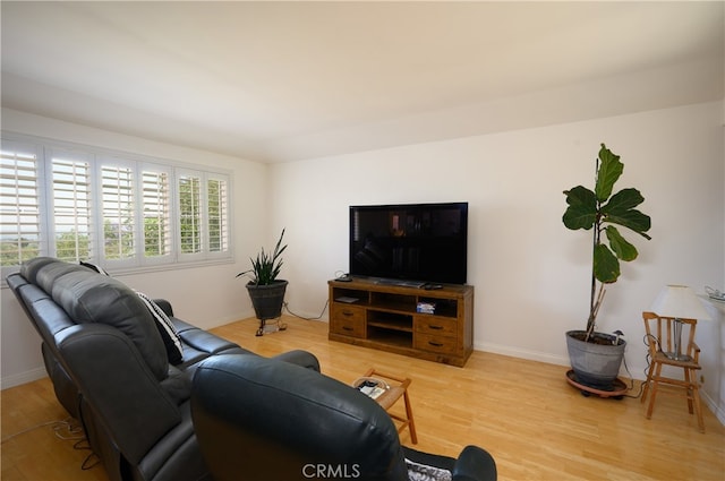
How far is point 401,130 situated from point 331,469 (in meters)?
3.26

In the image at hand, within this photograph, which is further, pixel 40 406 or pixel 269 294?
pixel 269 294

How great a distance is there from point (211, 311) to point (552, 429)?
3870 mm

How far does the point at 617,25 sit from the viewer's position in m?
1.73

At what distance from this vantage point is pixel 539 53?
2.00 metres

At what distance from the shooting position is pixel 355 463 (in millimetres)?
556

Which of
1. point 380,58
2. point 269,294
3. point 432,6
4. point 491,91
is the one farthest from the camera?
point 269,294

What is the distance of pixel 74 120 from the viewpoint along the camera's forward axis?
2.87m

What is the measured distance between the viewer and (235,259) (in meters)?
4.43

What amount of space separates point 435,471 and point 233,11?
93.2 inches

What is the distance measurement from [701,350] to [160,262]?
16.9 feet

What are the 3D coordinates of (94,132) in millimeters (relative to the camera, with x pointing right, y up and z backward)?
(-2650, 1064, -3055)

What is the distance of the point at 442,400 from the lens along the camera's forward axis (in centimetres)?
239

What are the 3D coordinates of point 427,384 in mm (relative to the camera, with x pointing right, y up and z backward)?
(554, -1225, -2629)

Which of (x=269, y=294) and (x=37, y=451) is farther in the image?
(x=269, y=294)

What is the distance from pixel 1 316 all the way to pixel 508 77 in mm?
4501

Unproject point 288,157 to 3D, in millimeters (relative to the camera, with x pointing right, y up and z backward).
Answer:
(-1072, 1194, -4461)

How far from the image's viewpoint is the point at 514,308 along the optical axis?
3143mm

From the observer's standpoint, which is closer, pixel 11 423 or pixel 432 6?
pixel 432 6

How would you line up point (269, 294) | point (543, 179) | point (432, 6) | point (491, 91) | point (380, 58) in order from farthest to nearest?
point (269, 294)
point (543, 179)
point (491, 91)
point (380, 58)
point (432, 6)

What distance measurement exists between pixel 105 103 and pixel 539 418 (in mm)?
4283

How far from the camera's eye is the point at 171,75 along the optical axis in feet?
7.43

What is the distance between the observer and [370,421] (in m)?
0.57
